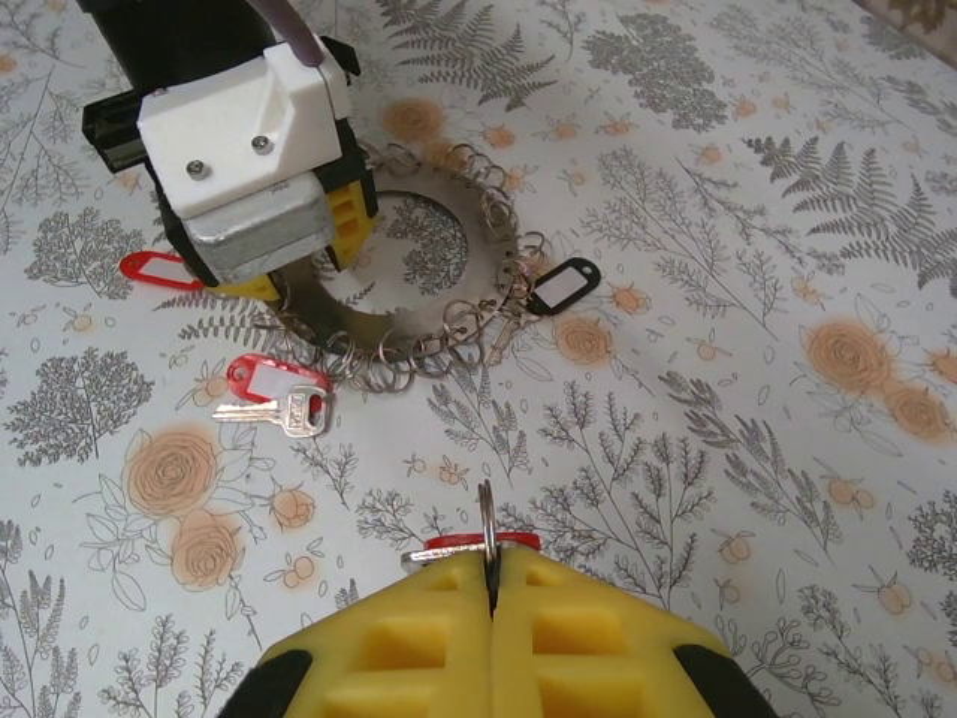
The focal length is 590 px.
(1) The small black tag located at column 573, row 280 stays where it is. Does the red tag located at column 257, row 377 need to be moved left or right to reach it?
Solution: right
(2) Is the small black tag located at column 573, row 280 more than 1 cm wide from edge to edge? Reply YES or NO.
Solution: YES
